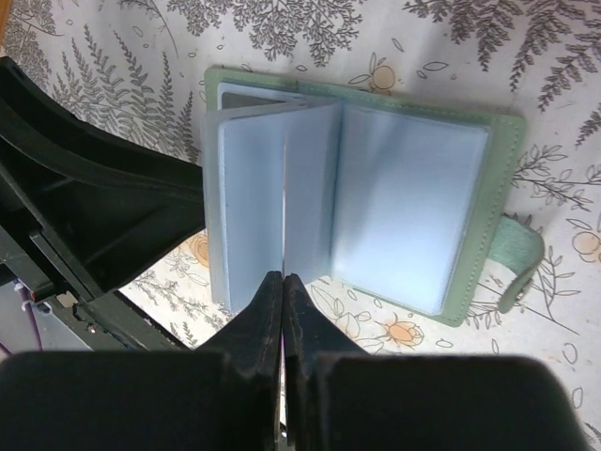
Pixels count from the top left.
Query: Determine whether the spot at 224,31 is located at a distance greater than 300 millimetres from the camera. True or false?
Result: False
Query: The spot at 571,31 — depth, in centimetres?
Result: 14 centimetres
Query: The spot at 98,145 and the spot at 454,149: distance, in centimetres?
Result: 17 centimetres
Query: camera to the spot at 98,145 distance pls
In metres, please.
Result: 0.20 metres
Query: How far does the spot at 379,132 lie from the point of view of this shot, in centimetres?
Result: 18 centimetres
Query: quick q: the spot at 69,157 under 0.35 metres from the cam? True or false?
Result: True
